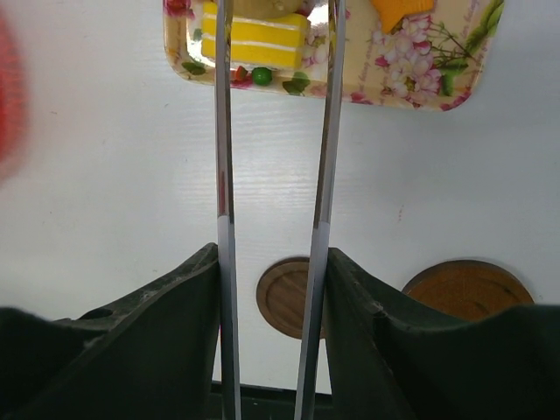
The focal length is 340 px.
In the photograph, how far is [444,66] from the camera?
0.227m

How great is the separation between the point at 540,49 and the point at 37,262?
0.482m

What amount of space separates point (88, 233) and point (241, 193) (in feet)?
0.554

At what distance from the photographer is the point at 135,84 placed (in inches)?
10.75

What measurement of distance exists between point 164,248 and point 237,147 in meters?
0.128

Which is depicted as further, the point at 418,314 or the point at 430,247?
the point at 430,247

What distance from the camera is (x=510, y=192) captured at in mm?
252

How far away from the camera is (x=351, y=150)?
262 millimetres

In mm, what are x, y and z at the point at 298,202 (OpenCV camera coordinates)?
(18, -4, 286)

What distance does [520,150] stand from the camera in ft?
0.786

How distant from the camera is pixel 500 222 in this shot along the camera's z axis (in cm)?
26.2

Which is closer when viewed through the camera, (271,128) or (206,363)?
(206,363)

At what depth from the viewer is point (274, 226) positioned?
299 mm

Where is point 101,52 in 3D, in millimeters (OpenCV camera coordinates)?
(-138, -122, 268)

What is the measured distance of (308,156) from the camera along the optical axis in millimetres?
269

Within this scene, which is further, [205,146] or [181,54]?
[205,146]

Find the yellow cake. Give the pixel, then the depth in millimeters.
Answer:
[253,31], 215 millimeters

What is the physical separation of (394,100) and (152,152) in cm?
19.8
